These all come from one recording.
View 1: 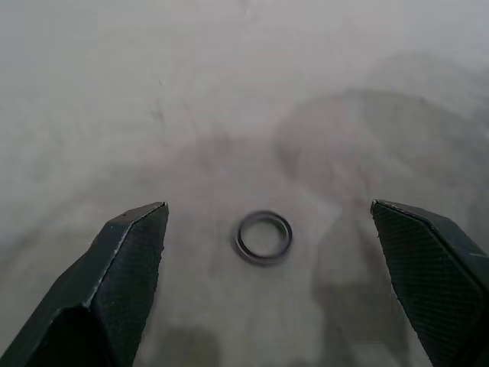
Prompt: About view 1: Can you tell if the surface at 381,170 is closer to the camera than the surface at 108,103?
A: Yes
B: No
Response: A

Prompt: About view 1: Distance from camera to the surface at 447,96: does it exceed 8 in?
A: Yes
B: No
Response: B

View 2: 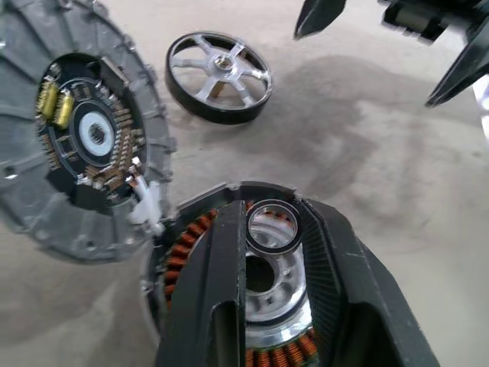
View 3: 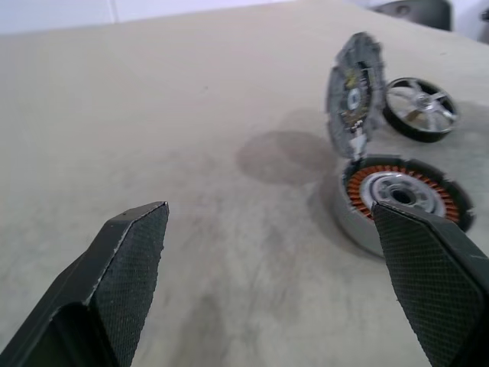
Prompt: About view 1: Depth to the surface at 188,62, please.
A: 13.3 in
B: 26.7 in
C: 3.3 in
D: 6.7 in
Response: D

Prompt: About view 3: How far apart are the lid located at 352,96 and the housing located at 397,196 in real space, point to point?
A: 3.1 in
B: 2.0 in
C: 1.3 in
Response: A

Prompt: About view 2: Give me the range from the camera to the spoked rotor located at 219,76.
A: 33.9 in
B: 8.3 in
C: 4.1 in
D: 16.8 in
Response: B

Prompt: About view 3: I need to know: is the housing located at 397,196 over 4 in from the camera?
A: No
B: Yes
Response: B

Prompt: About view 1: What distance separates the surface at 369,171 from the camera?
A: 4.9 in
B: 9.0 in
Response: A

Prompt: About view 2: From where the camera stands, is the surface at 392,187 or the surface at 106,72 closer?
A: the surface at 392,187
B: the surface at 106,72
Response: B

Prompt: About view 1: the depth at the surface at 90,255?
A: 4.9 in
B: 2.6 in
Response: B

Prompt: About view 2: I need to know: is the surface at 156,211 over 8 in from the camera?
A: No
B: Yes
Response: A

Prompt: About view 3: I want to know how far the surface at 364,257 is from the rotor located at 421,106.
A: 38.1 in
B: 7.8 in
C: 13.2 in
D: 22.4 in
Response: B

